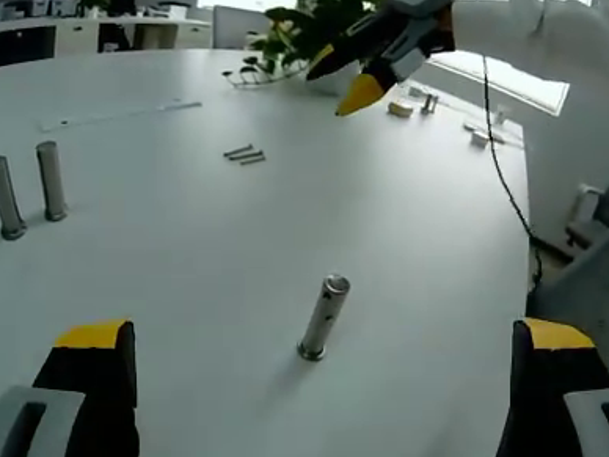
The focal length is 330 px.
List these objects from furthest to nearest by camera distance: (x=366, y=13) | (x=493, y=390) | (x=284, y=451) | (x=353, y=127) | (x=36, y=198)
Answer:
(x=366, y=13) → (x=353, y=127) → (x=36, y=198) → (x=493, y=390) → (x=284, y=451)

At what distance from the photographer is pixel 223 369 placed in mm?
177

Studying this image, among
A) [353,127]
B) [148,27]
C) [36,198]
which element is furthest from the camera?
[148,27]

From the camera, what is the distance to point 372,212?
1.192ft

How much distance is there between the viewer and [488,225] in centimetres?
40.1

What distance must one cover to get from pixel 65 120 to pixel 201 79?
1.309ft

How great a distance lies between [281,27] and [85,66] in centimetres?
53.5

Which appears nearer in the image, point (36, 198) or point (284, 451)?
point (284, 451)

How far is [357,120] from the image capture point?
68.2cm

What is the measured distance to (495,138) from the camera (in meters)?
0.907

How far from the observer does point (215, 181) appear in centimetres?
34.5

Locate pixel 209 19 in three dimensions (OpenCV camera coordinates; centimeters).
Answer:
(-119.2, -247.3, 331.2)

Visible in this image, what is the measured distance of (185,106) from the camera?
519 millimetres

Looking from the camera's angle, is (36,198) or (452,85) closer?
(36,198)

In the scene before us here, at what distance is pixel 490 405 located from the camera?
17.9 centimetres

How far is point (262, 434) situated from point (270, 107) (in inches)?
22.72

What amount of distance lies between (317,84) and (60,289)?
79.3 centimetres

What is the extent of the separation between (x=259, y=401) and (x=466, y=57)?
2.457 m

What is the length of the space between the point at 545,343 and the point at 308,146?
43.8 centimetres

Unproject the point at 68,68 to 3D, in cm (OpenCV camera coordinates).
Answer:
(-60.1, -36.9, 60.0)

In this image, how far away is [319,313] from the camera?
0.172 m

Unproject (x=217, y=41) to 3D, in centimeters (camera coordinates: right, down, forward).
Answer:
(-45.0, -91.6, 142.6)

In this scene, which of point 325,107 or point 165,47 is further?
point 165,47
